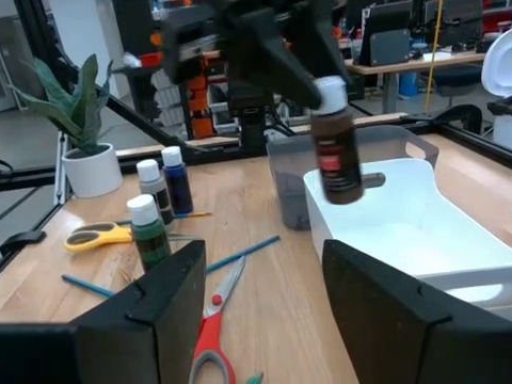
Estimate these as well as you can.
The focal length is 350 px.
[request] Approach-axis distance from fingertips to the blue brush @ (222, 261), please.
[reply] 0.244 m.
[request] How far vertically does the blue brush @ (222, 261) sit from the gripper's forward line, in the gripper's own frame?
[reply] Jog 0.155 m down.
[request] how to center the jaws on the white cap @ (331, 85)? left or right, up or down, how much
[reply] Move 0.065 m right and 0.041 m up.
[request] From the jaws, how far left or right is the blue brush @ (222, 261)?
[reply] For the blue brush @ (222, 261): 0.016 m left.
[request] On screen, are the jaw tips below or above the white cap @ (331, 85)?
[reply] In the photo, the jaw tips are below the white cap @ (331, 85).
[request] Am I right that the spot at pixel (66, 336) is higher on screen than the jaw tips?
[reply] No.
